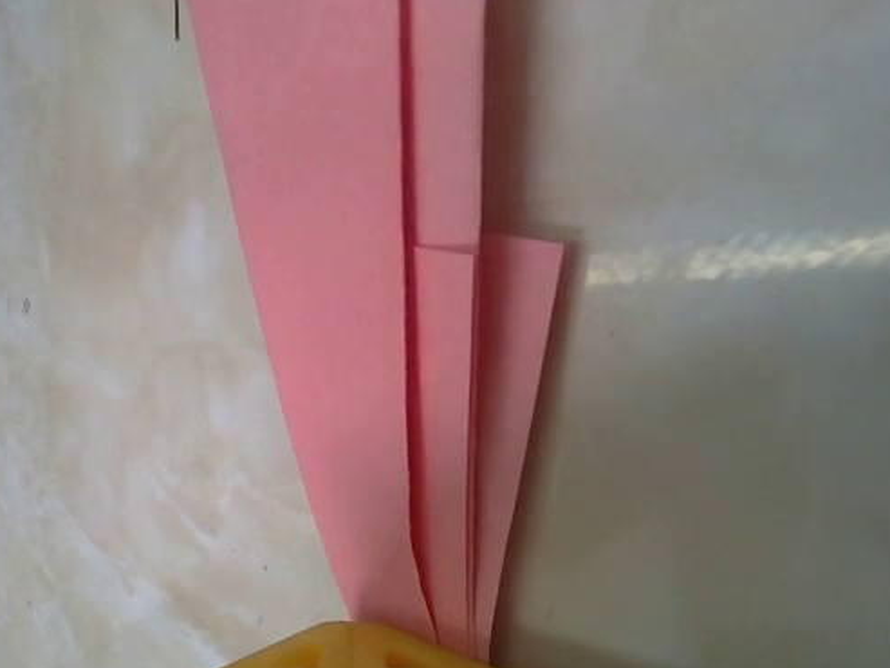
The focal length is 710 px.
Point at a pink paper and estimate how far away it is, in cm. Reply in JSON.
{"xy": [520, 268], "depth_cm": 6.7}
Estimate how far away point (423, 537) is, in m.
0.079
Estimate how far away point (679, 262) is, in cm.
5.9
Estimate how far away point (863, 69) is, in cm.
4.9
